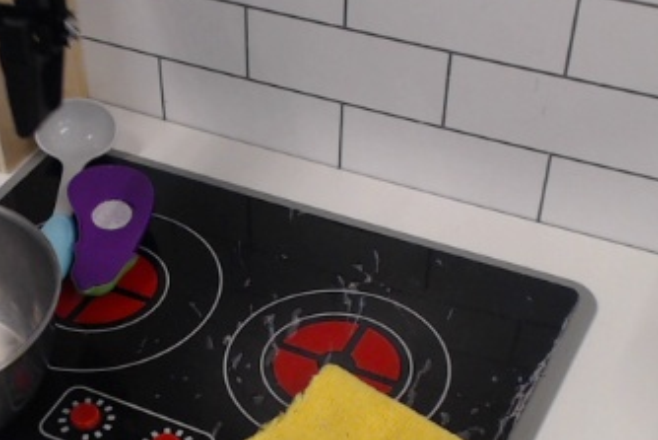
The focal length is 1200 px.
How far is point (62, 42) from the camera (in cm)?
45.5
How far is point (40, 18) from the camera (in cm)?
45.2
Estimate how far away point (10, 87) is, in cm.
46.6
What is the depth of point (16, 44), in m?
0.45
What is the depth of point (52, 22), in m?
0.45
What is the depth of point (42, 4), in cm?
45.2
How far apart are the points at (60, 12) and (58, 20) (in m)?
0.003
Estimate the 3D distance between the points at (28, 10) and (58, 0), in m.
0.01
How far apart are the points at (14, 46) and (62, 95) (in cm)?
4.0
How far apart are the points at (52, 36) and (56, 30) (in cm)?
0.3
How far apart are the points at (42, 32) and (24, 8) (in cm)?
1.1
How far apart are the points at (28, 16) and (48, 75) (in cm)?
3.9
